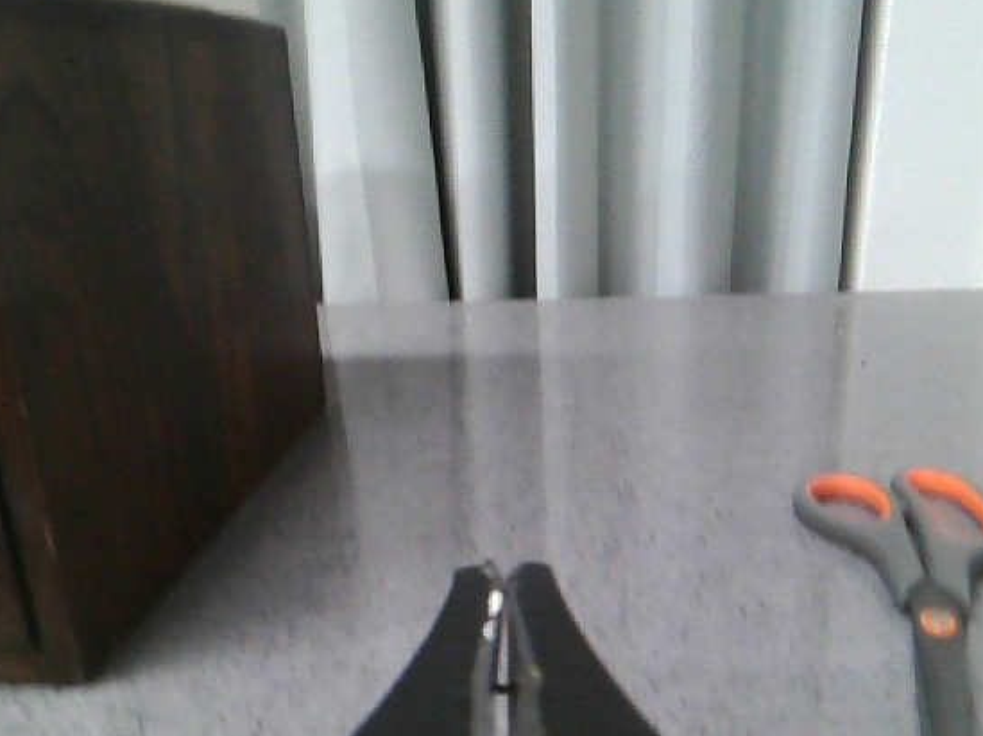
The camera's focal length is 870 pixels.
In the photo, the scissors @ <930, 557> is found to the right of the gripper.
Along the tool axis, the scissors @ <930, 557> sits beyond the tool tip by 0.172 m.
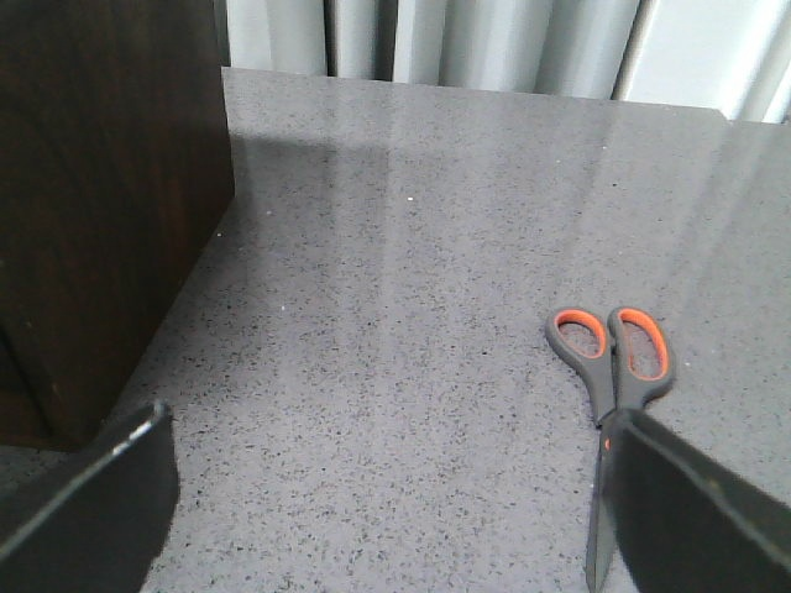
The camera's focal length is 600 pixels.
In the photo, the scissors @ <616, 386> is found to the right of the gripper.
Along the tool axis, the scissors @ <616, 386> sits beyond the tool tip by 0.211 m.
